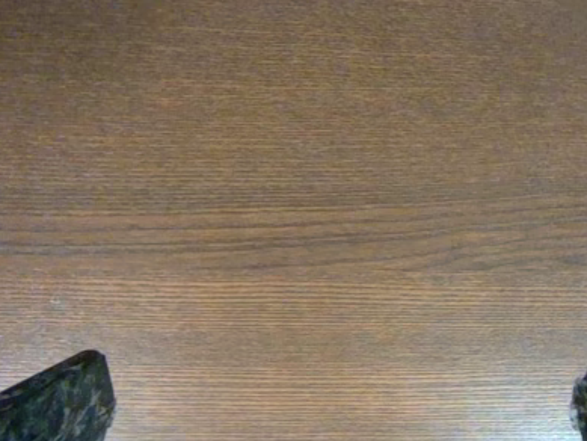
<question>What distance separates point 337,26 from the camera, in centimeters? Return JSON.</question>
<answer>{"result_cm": 26.4}</answer>
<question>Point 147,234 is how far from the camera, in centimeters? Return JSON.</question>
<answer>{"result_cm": 26.9}</answer>
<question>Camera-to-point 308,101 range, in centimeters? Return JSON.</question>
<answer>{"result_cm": 26.5}</answer>
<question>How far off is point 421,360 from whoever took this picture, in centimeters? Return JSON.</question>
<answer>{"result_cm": 26.0}</answer>
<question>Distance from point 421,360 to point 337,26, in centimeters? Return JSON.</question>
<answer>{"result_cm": 18.7}</answer>
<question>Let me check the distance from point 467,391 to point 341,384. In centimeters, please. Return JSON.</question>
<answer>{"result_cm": 6.9}</answer>
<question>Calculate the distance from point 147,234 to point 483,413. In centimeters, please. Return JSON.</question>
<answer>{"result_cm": 20.5}</answer>
